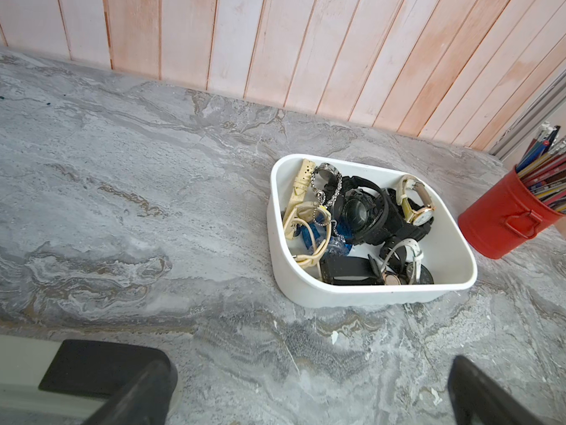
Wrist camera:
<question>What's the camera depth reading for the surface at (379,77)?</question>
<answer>51.2 cm</answer>
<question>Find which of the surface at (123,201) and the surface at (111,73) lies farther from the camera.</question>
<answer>the surface at (111,73)</answer>
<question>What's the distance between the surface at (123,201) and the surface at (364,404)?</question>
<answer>29.5 cm</answer>
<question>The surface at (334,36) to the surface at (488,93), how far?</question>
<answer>38.8 cm</answer>
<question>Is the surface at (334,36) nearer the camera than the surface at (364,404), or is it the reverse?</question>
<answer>the surface at (364,404)</answer>
